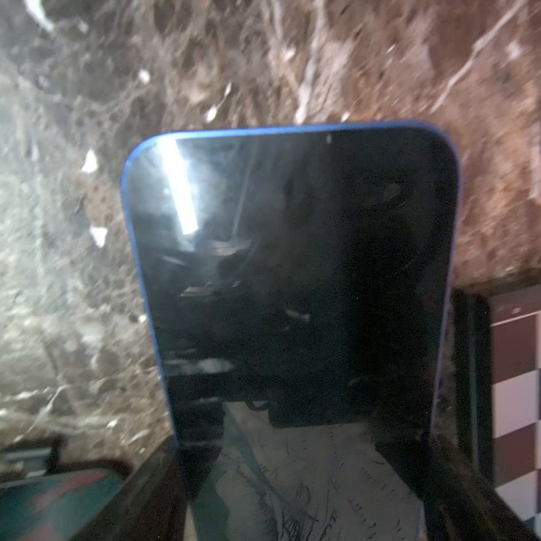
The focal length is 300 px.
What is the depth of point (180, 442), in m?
0.082
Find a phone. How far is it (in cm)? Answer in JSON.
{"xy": [291, 230], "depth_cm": 6.4}
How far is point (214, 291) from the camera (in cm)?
6.8
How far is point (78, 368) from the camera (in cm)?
13.7
